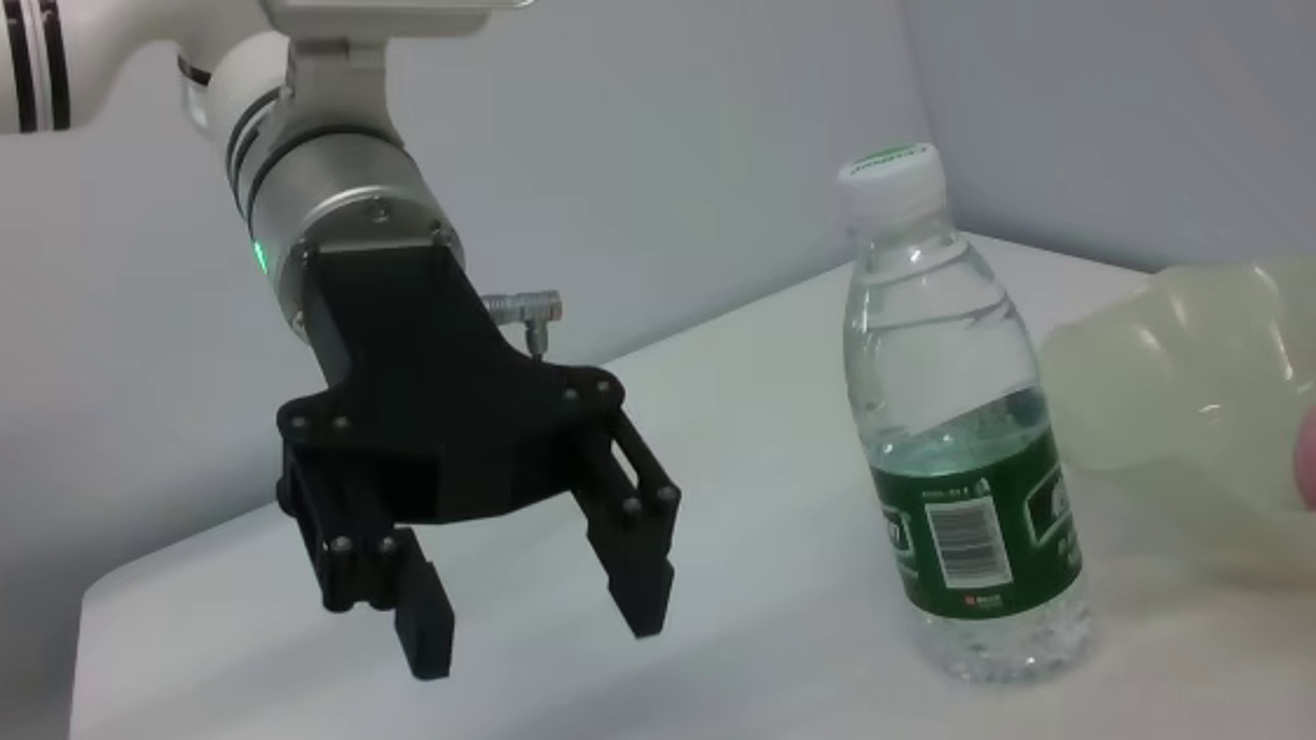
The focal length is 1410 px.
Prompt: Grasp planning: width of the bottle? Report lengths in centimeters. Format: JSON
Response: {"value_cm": 5.8}

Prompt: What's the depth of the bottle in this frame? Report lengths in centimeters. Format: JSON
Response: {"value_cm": 44.0}

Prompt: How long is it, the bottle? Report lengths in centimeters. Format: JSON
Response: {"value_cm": 18.1}

